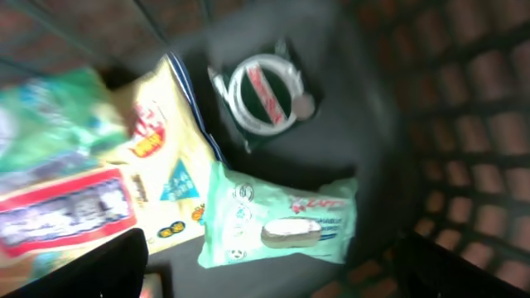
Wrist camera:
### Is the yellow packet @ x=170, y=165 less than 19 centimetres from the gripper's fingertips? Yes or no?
yes

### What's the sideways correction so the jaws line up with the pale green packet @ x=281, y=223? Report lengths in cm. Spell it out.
right: one centimetre

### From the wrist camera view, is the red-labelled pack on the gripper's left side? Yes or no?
yes

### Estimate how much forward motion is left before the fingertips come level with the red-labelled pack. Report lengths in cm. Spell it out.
six centimetres

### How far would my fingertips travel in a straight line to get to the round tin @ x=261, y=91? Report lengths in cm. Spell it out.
thirteen centimetres

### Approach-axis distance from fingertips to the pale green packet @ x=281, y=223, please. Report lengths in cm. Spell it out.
eight centimetres

